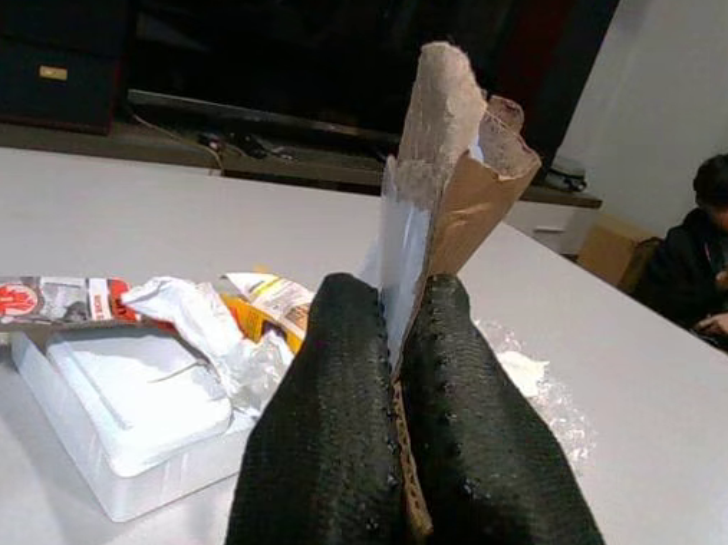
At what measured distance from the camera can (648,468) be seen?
423 mm

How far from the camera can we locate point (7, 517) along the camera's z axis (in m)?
0.241

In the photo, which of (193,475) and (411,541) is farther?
(193,475)

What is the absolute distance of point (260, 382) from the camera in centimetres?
30.4

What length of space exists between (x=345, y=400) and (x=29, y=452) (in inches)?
10.86

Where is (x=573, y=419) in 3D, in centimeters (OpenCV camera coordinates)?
(14.2, 9.9, 39.9)

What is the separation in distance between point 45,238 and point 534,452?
0.502 metres

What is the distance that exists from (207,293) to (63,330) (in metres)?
0.082

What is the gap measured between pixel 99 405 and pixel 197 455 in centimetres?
5.7

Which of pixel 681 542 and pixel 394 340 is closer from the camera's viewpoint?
pixel 394 340

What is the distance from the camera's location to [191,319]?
12.94 inches

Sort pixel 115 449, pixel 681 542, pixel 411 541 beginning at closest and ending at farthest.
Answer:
pixel 411 541
pixel 115 449
pixel 681 542

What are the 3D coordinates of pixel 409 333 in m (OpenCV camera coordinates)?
(0.006, 0.008, 0.079)

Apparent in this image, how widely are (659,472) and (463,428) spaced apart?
1.410 feet

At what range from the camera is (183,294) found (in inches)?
13.08

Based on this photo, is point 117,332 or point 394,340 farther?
point 117,332

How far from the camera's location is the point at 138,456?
10.30 inches

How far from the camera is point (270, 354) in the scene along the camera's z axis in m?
0.291

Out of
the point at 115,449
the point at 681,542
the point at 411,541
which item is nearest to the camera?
the point at 411,541

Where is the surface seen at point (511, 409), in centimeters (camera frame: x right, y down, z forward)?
(1.6, 1.5, 6.6)

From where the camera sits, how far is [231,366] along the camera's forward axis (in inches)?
12.44

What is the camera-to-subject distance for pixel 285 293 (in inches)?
15.88

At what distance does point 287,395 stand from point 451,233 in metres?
0.036
